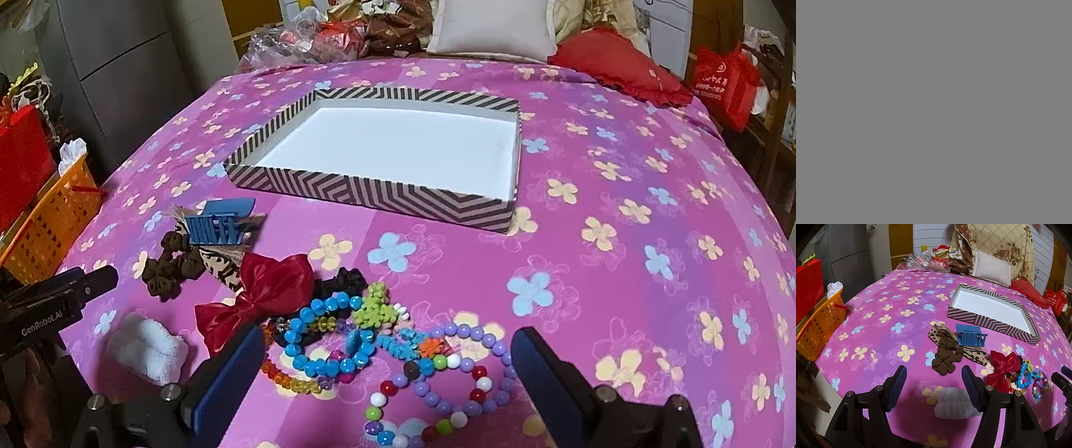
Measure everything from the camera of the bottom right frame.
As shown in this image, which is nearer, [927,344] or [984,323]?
[927,344]

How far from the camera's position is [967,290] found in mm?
423

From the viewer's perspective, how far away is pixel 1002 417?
12.7cm

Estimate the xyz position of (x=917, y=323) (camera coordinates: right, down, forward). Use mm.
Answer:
(-46, -44, 287)

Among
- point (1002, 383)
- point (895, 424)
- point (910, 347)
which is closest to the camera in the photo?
point (895, 424)

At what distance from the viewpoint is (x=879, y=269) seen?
1.182 meters

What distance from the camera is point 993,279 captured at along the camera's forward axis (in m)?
0.737

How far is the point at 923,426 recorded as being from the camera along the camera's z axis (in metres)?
0.129

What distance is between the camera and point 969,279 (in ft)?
1.975

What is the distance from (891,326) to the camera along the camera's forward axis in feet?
0.920

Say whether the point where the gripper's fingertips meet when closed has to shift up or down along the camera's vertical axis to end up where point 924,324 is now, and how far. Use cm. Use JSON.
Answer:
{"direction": "up", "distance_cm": 7.6}

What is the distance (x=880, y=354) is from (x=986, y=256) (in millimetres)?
1189

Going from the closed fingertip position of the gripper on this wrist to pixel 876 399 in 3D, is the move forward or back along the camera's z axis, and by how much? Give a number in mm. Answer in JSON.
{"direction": "back", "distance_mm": 69}

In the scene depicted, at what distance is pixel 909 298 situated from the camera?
370 millimetres

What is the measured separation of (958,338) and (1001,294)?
46.2 centimetres

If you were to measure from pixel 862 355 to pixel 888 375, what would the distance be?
95 mm

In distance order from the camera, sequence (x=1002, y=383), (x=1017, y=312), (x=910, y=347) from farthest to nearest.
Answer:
(x=1017, y=312)
(x=910, y=347)
(x=1002, y=383)

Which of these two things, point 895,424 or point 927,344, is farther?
point 927,344

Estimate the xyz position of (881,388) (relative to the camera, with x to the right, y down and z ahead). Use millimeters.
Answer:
(-43, 40, 74)

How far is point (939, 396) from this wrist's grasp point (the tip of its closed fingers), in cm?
5.0

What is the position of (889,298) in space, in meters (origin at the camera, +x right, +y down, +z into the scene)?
(-0.192, -0.180, 0.400)

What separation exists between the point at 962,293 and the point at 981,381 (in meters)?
0.422

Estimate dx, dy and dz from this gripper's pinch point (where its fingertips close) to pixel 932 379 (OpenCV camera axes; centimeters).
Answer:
(-0.2, 3.8, 5.6)

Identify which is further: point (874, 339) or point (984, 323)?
point (984, 323)

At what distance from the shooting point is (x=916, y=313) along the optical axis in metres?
0.319

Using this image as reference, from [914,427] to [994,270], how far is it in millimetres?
1150

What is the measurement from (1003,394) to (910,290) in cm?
49.4
